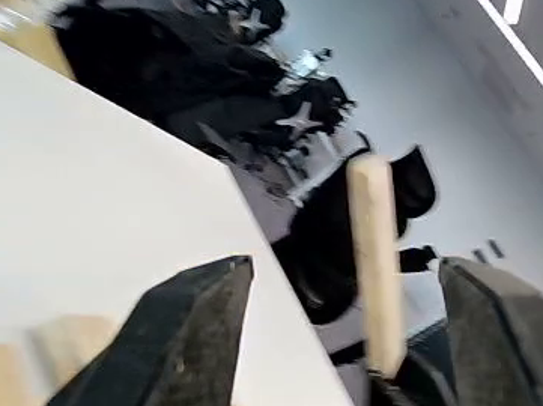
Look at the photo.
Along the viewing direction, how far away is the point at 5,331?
Depth: 245 mm.
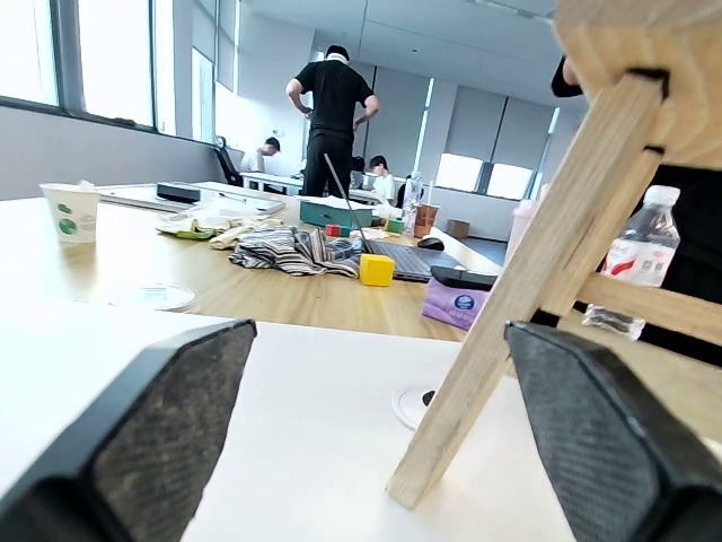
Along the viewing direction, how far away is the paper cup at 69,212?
Depth: 488 mm.
